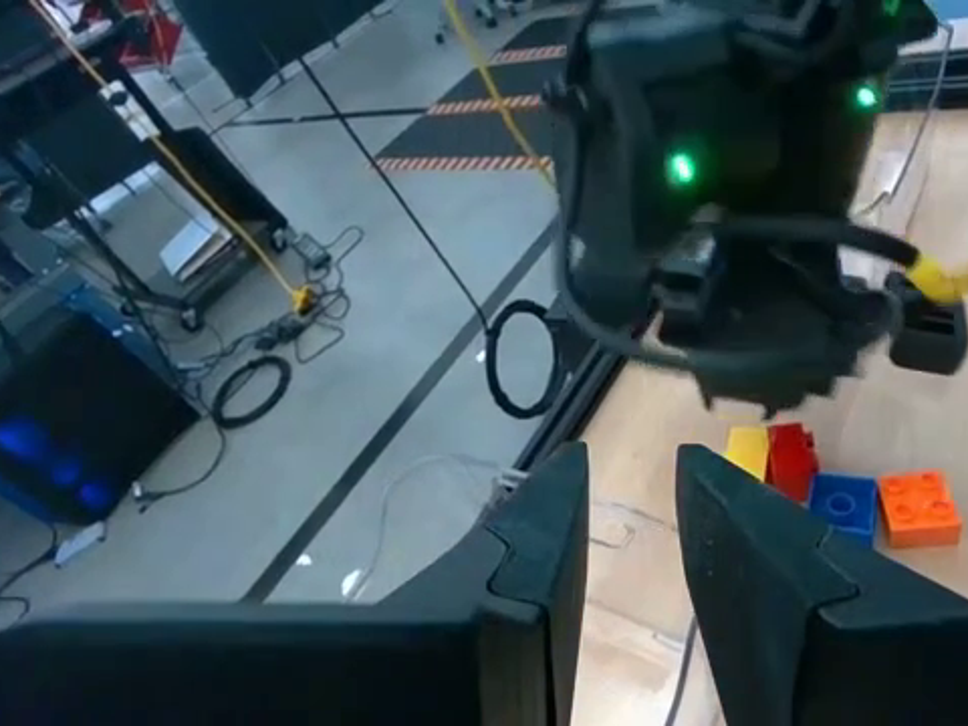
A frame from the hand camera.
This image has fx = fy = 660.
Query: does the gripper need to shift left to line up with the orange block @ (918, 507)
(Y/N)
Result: N
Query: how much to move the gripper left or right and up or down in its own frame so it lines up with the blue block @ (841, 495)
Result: You'd move 0.13 m to the right and 0.12 m down.
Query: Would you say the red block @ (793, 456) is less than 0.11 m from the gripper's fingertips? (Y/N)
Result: N
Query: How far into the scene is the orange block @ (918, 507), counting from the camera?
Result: Depth: 0.32 m.
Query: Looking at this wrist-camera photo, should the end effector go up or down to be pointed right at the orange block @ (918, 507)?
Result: In the picture, down.
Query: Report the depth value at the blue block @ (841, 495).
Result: Roughly 0.34 m.
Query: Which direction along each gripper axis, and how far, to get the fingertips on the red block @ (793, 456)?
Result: Measured from the fingertips in the gripper's frame, the red block @ (793, 456) lies 0.11 m to the right, 0.11 m down and 0.22 m forward.
